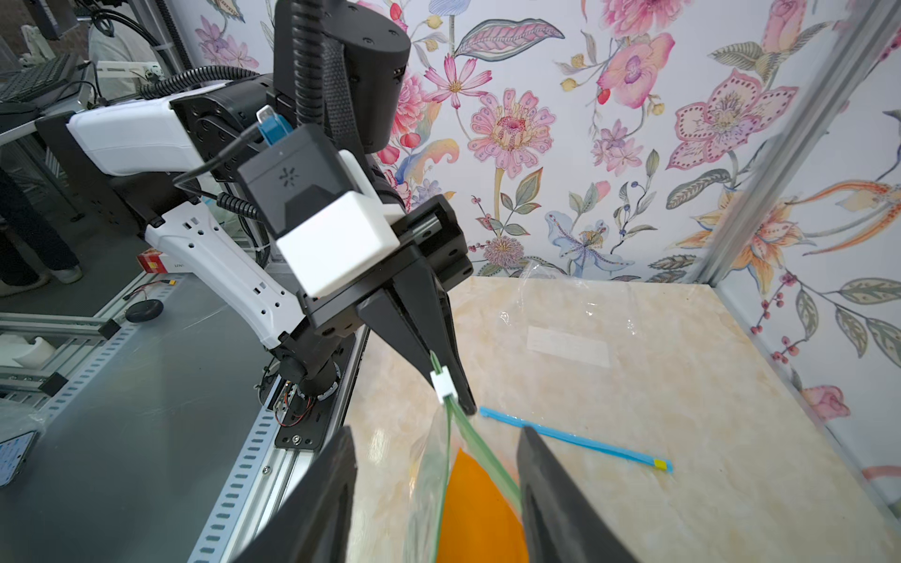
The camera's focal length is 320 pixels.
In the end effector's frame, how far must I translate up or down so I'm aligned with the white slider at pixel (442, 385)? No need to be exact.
Down by 0.03m.
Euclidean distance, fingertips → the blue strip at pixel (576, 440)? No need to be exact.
0.44m.
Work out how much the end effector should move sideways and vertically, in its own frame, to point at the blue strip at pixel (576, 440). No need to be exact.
Right by 0.19m, then down by 0.32m.
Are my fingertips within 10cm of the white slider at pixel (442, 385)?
Yes.
